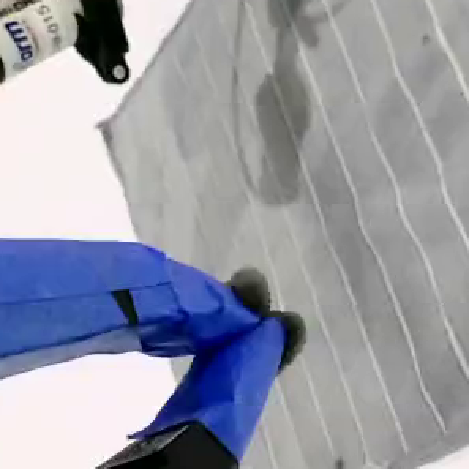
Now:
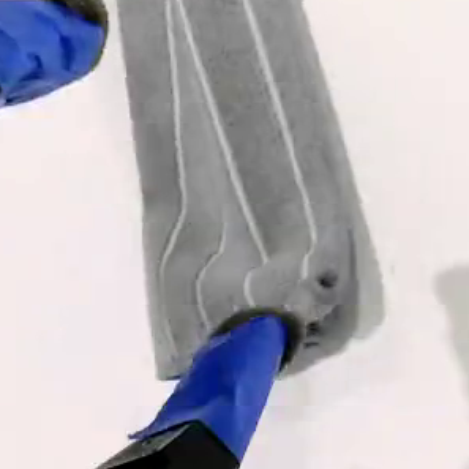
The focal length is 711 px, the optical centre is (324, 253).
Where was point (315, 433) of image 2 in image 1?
out of view
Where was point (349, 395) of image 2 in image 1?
out of view
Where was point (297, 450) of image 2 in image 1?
out of view
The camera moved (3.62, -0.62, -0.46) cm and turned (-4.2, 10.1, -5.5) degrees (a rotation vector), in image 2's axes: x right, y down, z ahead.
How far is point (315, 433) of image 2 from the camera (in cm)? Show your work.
In image 1: out of view, so can't triangulate
Depth ≈ 27.8 cm
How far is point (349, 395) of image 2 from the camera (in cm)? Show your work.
In image 1: out of view, so can't triangulate
Depth ≈ 26.9 cm
